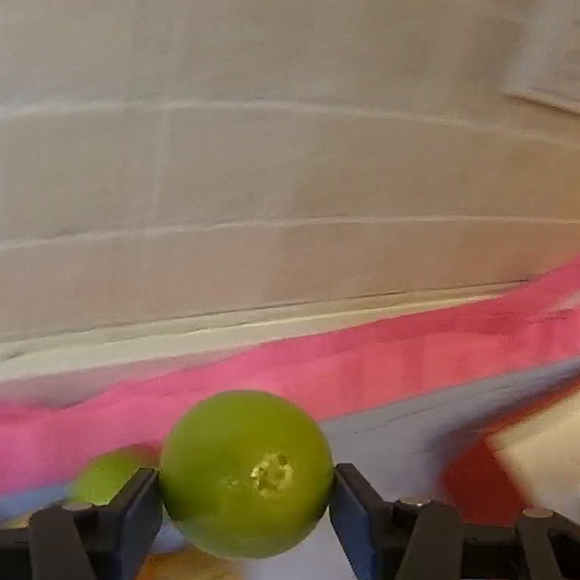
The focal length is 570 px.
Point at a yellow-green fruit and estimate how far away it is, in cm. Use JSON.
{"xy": [245, 464], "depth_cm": 12.5}
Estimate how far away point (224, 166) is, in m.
0.272
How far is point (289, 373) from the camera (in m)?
0.367
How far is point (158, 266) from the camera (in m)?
0.312
